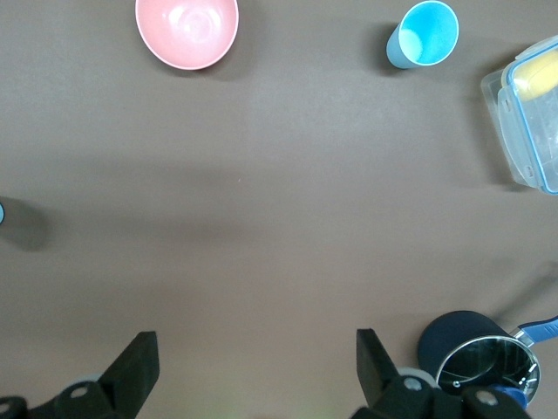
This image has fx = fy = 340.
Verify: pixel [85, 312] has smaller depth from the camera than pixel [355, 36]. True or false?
false
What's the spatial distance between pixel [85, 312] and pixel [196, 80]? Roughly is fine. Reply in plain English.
The distance of pixel [85, 312] from pixel [196, 80] is about 443 millimeters.
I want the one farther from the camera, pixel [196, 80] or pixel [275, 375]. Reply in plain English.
Of pixel [196, 80] and pixel [275, 375], the one sitting further away is pixel [275, 375].
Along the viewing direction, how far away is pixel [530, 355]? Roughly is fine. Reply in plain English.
The depth of pixel [530, 355] is 537 millimeters.
